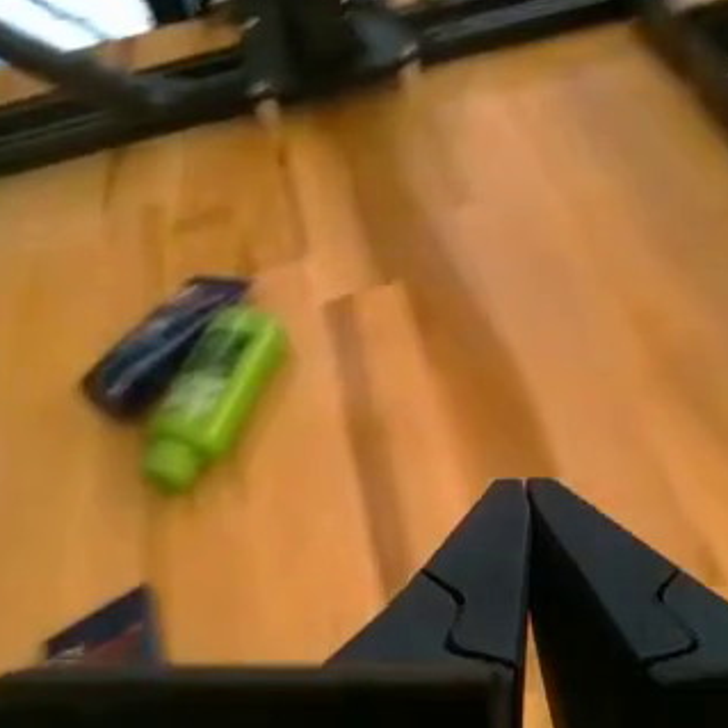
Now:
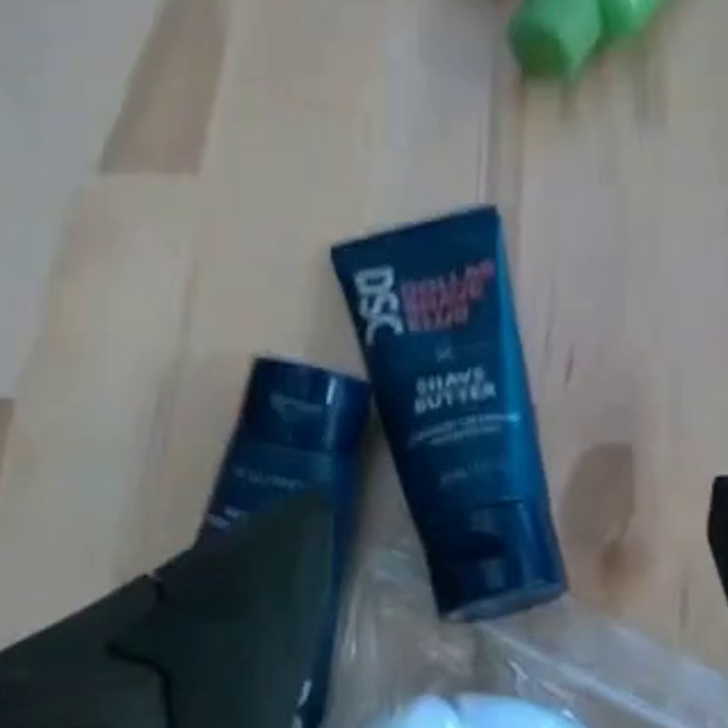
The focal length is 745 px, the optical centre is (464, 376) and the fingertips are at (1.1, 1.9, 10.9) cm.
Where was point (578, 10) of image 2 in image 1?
[175, 456]
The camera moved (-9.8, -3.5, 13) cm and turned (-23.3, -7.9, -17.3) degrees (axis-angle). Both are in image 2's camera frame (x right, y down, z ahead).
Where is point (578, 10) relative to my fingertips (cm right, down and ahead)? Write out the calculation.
Same point in image 1: (175, 456)
Lens distortion: small
With the camera's turn undone = (175, 456) rotated by (23.3, 7.9, 17.3) degrees = (310, 75)
Shift in x = 310 - 578 = -268 px
Pixels from centre = 310 - 464 = -154 px
Depth = (focal length · move right - pixels from centre · move ahead) / shift = (745 · (-9.8) - (-154) · 13) / (-268) = (-7301 - (-2002)) / (-268) = -5299 / (-268) = 19.8 cm
Right of the camera = (x - centre x) · depth / focal length = (578 - 464) · 19.8 / 745 = 3.0 cm
Down from the camera = (y - centre y) · depth / focal length = (10 - 376) · 19.8 / 745 = -9.7 cm
From the fingertips = (right, down, depth) - fingertips = (3.0, -9.7, 19.8) - (1.1, 1.9, 10.9) = (1.9, -11.6, 8.9) cm
Between the fingers? no
